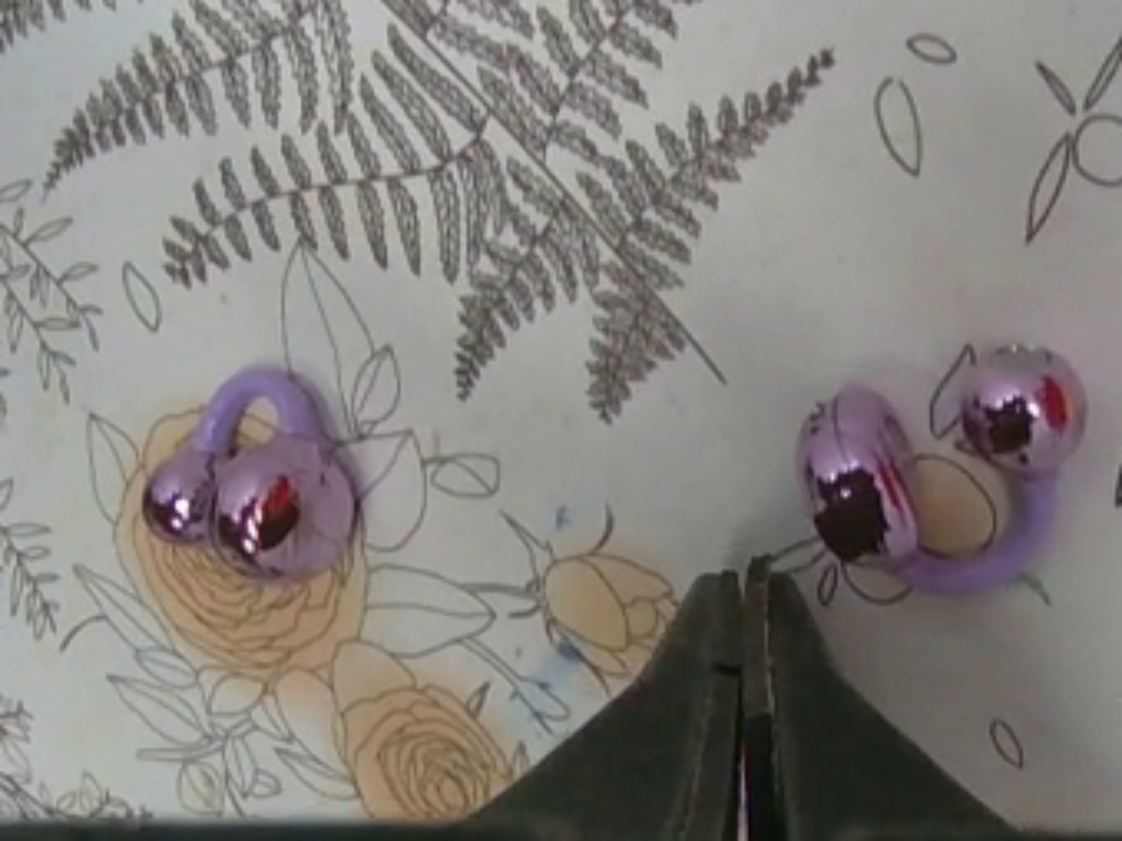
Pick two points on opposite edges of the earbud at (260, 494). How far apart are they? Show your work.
True size ≈ 2.0 cm
Edge pixels: (219, 548), (319, 421)
Apparent size = √((319 - 219)² + (548 - 421)²) = 162 px
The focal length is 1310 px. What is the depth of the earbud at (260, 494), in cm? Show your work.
Distance from the camera = focal length · true size / apparent size = 1310 · 2.0 / 162 = 16.2 cm
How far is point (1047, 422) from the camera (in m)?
0.133
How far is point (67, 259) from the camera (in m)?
0.176
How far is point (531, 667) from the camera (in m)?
0.167
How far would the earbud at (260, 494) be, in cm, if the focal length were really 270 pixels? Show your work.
Distance from the camera = focal length · true size / apparent size = 270 · 2.0 / 162 = 3.3 cm
